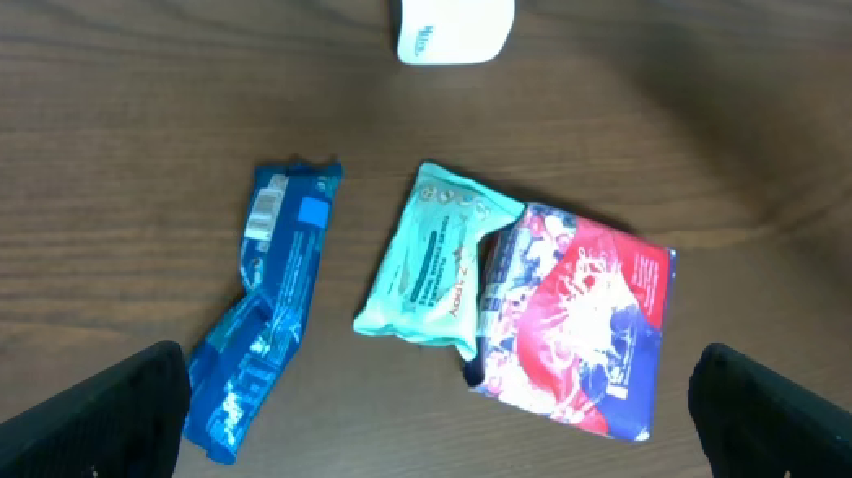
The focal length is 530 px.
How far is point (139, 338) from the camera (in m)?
0.32
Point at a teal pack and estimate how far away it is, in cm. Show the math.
Location: (420, 309)
Opposite edges: (413, 342), (481, 185)
Size in pixels = √((481 - 413)² + (342 - 185)²) = 171 px
Actual size ≈ 11.8 cm
Depth = focal length × actual size / size in pixels = 530 × 11.8 / 171 = 36.6 cm
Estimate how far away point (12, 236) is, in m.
0.32
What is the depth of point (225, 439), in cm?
29.2
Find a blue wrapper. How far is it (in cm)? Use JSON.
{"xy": [246, 350], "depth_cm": 30.4}
